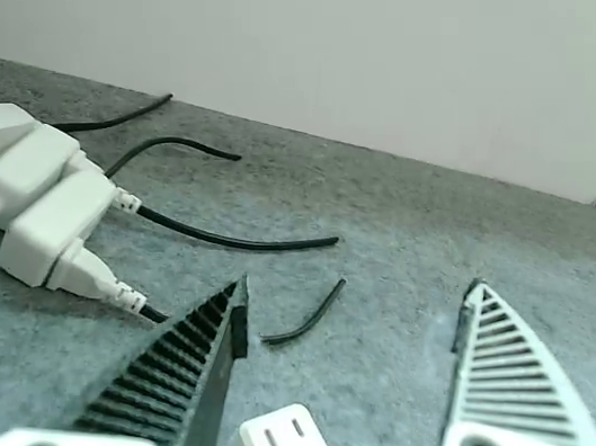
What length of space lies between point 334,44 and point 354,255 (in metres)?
0.17

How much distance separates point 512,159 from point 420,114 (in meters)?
0.14

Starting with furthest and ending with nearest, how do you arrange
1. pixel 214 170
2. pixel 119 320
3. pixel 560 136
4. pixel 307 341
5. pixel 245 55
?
pixel 560 136 → pixel 245 55 → pixel 214 170 → pixel 307 341 → pixel 119 320

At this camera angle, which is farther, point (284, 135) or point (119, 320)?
point (284, 135)

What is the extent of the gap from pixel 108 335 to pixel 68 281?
0.03 meters

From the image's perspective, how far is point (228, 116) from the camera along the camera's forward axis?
1.277 ft

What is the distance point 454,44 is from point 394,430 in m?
0.31

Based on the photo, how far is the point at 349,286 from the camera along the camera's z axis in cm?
29.3

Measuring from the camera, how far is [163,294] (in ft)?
0.76

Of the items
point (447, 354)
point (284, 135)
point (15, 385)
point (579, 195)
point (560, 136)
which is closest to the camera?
point (15, 385)

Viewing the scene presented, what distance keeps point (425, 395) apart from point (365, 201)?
161mm

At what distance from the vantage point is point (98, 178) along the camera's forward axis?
0.23 m

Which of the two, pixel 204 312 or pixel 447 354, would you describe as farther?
pixel 447 354

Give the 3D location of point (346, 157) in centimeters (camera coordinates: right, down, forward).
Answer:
(4.0, -5.5, 42.3)

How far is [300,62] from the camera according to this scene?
38.3 centimetres

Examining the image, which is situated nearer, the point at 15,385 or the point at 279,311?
the point at 15,385

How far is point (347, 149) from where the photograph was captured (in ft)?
1.43

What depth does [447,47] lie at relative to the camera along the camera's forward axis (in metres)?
0.41

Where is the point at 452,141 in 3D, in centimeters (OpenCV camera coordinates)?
(14.4, -7.7, 48.3)

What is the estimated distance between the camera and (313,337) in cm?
25.0

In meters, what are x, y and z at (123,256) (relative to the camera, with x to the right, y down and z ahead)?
(-0.082, 0.016, 0.236)

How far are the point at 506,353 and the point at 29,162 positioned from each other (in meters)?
0.20

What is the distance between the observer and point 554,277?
1.349ft
